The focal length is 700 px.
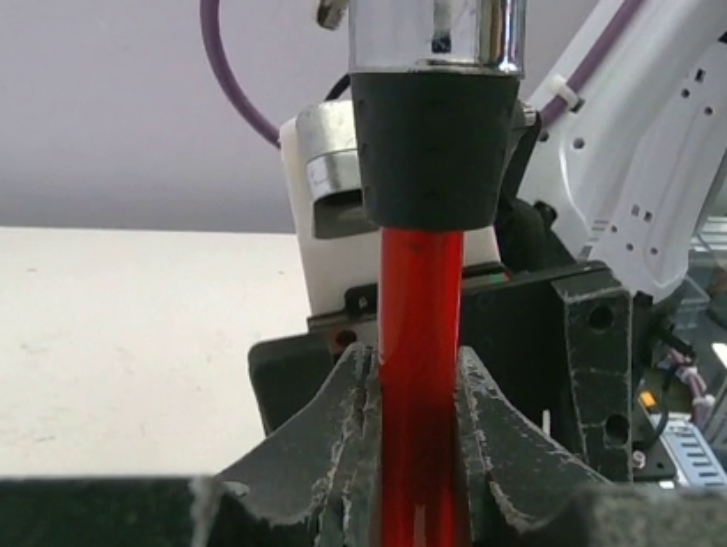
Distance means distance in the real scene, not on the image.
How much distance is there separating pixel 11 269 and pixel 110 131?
174 mm

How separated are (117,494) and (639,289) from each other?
0.520 meters

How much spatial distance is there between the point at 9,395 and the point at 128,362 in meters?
0.090

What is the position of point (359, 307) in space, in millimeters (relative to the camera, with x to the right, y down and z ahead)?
(-1, 10, 215)

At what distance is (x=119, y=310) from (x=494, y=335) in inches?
20.78

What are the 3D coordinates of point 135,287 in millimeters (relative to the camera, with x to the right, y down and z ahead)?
(-219, 14, 689)

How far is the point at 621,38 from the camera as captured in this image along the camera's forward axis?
341mm

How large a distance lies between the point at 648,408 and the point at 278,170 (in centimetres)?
46.7

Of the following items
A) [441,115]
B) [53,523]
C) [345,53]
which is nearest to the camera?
[53,523]

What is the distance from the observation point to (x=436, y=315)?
111 mm

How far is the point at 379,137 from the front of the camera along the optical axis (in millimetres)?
102

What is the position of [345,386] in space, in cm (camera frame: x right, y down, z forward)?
(-0.3, 1.8, 11.4)

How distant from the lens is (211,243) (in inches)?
29.91

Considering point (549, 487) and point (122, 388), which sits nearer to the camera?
point (549, 487)

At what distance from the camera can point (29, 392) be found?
56.9cm

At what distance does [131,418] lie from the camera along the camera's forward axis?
21.87 inches

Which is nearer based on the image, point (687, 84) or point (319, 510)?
point (319, 510)

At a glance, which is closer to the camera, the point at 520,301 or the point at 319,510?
the point at 319,510

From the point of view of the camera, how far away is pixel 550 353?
20.0 centimetres

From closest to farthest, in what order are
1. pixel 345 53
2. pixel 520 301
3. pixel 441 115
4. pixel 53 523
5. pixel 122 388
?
pixel 53 523 → pixel 441 115 → pixel 520 301 → pixel 122 388 → pixel 345 53

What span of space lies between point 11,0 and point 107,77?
4.02 inches

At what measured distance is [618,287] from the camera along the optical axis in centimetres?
19.1

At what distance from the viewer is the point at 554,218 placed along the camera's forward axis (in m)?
0.331
